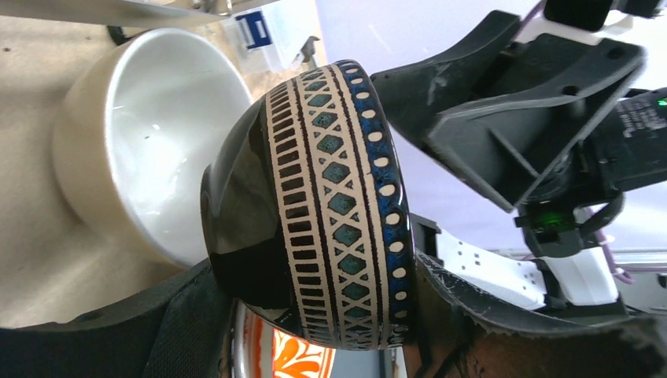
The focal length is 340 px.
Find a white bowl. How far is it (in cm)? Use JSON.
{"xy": [156, 104], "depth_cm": 19.5}
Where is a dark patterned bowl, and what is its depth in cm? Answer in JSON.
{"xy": [309, 234], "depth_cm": 8.6}
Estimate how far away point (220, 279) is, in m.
0.107
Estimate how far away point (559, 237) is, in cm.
28.9
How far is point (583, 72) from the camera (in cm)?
16.5
